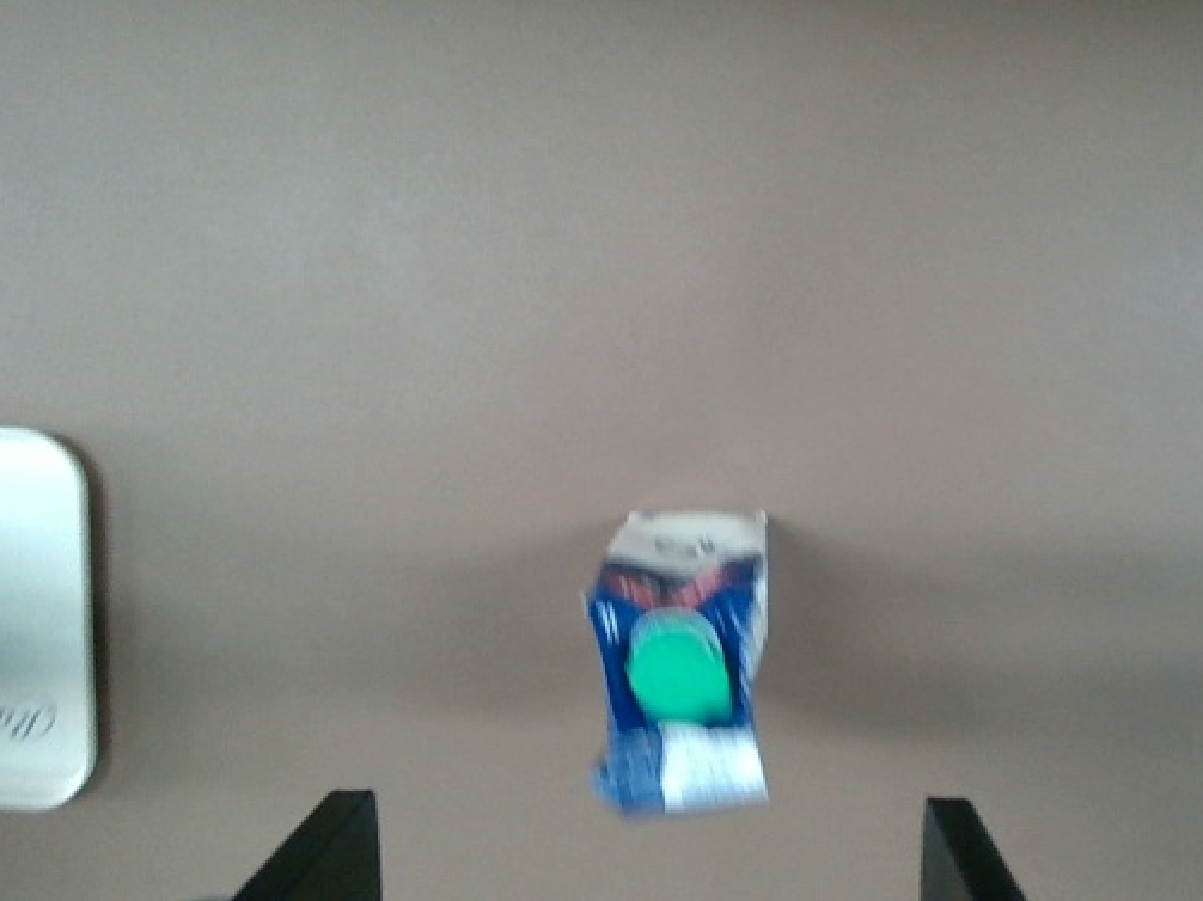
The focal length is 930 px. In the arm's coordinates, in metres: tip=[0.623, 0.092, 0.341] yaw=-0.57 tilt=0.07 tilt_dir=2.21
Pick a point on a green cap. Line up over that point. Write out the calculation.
Green cap: pixel (680, 682)
Where the gripper would land: (712, 624)
Error right in the picture ≈ -0.011 m
Error up in the picture ≈ -0.019 m
Picture right, in the arm's axes = (cos(yaw), sin(yaw)) = (cos(-0.57), sin(-0.57)) = (0.842, -0.540)
Picture up, in the arm's axes = (-sin(yaw), cos(yaw)) = (0.540, 0.842)
Move = error right * picture right + error up * picture up = -0.011 * (0.842, -0.540) + (-0.019) * (0.540, 0.842) = (-0.020, -0.010) m
New position = tip + move = (0.623, 0.092) + (-0.020, -0.010) = (0.603, 0.082) m
Distance to move = sqrt((-0.020)^2 + (-0.010)^2) = 0.022 m
Already lined up (within 0.02 m)? 0.022 >= 0.02, so no
